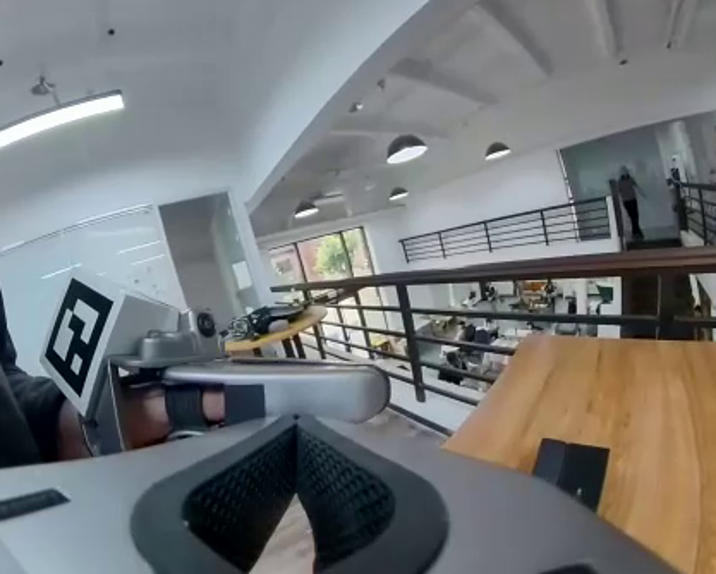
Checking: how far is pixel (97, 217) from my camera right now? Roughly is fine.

72 inches

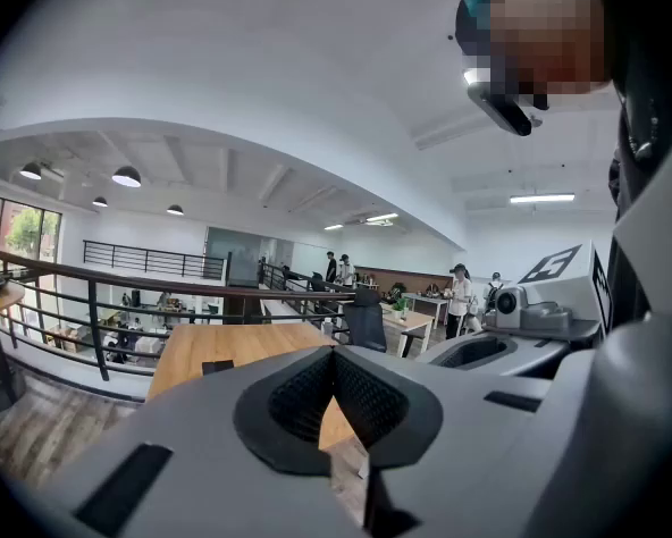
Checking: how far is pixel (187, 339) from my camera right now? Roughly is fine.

28 inches

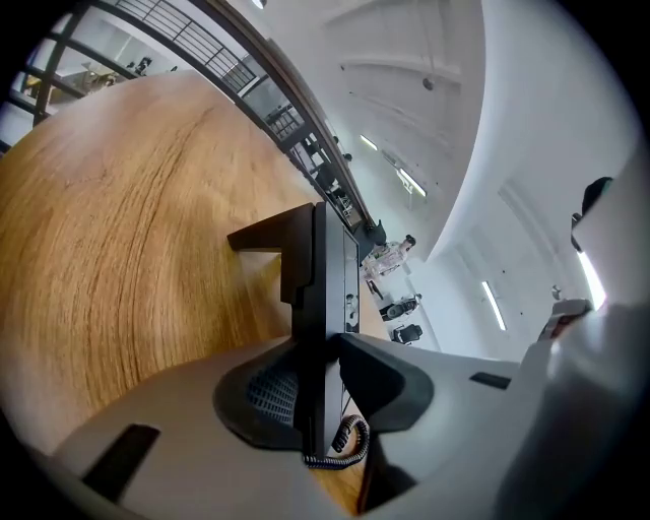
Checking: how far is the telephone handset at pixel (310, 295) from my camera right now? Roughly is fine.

4 inches

